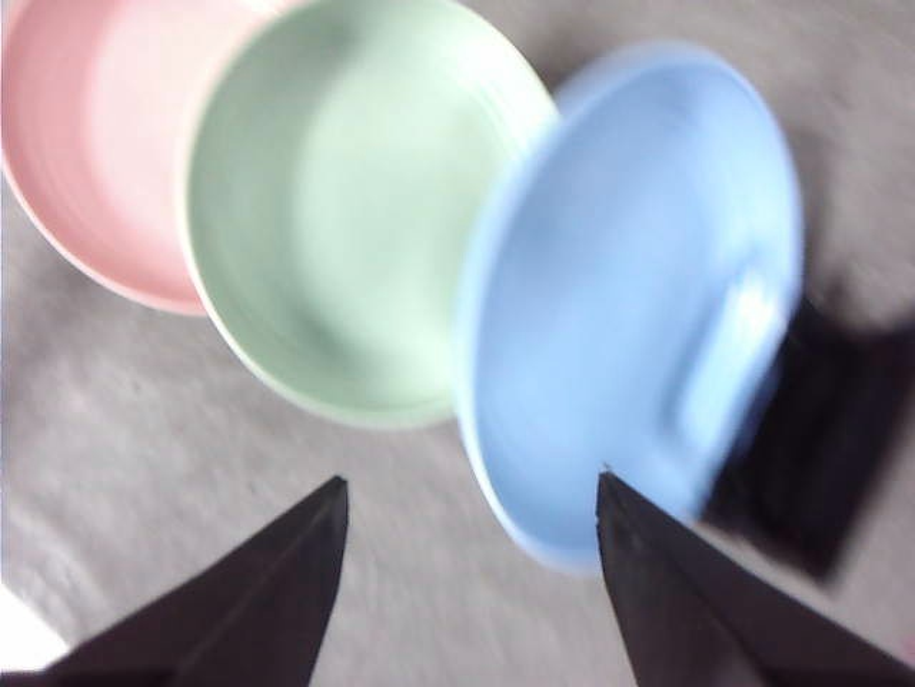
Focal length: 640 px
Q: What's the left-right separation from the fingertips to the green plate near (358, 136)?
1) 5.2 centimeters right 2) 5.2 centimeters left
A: 2)
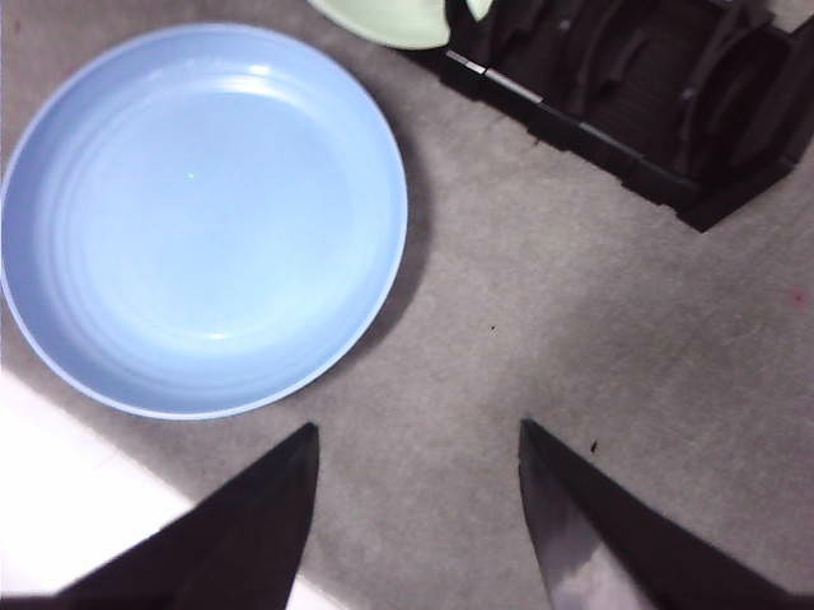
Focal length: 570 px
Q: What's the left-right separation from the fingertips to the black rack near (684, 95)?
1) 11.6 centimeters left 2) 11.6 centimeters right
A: 2)
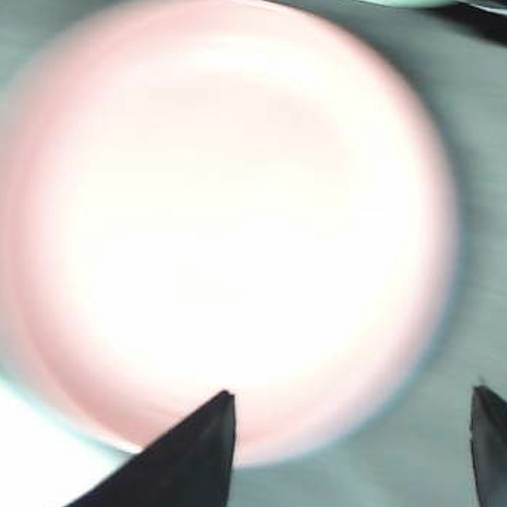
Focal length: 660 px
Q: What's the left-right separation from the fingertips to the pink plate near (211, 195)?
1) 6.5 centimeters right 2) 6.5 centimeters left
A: 2)
